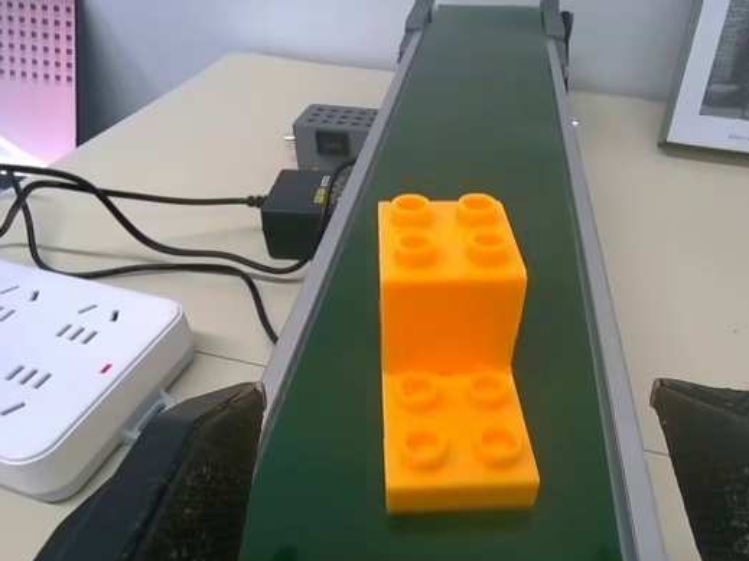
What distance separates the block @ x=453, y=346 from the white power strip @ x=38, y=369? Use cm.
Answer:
17.8 centimetres
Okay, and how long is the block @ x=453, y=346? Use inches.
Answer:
It's 2.9 inches long.
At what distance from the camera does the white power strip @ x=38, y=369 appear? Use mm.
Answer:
The camera is 218 millimetres from the white power strip @ x=38, y=369.
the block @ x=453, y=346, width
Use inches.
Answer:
1.2 inches
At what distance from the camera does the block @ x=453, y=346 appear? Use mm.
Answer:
I'd estimate 128 millimetres.
